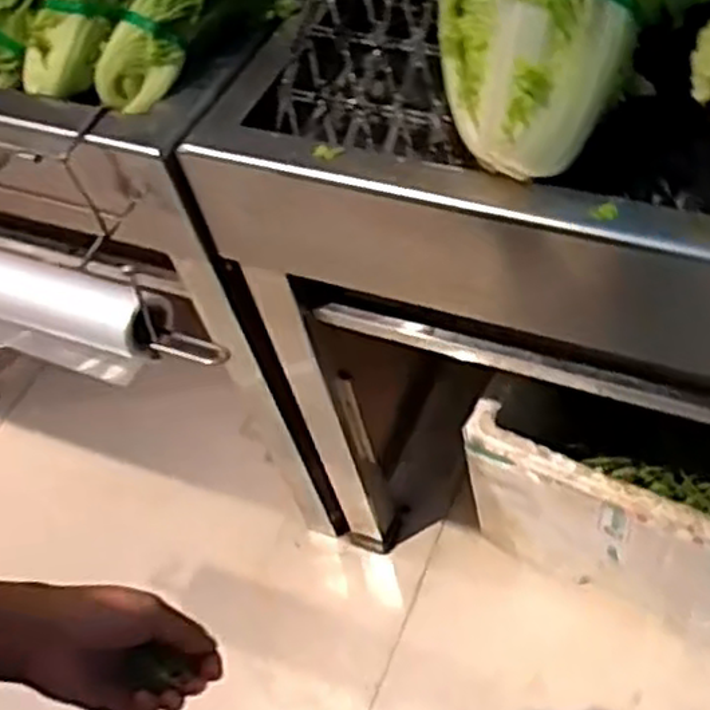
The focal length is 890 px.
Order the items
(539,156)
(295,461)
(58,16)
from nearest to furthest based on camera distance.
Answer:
(539,156) < (58,16) < (295,461)

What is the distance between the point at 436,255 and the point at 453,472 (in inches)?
30.44

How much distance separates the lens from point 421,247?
723 millimetres

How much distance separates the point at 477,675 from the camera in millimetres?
1290

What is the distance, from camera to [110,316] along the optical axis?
28.90 inches

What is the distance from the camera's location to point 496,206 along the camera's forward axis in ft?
2.143

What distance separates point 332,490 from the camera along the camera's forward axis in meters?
1.389

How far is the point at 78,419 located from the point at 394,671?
72.3 centimetres

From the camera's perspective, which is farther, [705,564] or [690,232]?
[705,564]

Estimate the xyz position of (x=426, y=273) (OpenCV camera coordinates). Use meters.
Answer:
(0.062, -0.070, 0.750)

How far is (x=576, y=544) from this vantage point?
121.3 cm

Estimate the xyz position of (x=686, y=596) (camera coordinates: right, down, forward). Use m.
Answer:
(0.443, 0.320, 1.178)

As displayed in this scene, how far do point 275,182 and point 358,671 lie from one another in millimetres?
843

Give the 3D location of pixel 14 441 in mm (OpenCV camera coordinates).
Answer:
(-586, 143, 1661)

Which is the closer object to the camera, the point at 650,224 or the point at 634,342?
the point at 650,224

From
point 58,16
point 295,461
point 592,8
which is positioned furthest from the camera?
point 295,461

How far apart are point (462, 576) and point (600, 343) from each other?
2.343 feet

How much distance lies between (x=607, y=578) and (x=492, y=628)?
7.16 inches

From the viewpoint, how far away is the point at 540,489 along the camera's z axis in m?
1.109

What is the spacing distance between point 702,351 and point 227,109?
1.469 feet

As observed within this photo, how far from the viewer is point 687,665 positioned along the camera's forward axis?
1217mm

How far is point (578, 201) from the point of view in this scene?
0.633 metres

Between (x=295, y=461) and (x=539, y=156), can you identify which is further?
(x=295, y=461)
